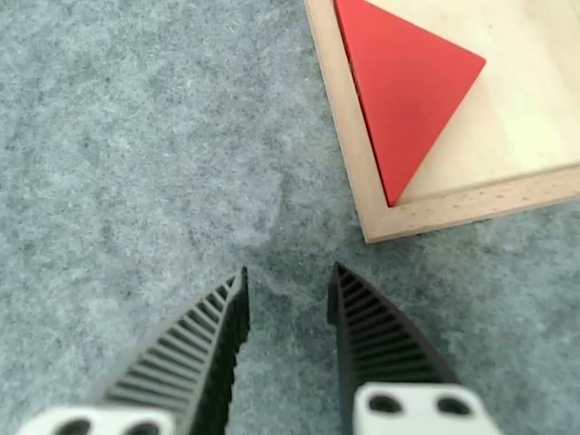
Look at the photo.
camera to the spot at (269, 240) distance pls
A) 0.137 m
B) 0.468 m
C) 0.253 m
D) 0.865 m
A) 0.137 m
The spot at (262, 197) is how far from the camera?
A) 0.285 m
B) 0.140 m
B) 0.140 m
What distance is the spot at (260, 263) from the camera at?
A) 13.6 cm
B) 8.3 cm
A) 13.6 cm
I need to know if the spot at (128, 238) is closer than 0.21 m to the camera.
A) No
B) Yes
B) Yes
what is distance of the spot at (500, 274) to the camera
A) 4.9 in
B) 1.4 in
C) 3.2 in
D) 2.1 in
A) 4.9 in
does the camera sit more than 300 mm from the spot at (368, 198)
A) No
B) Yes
A) No
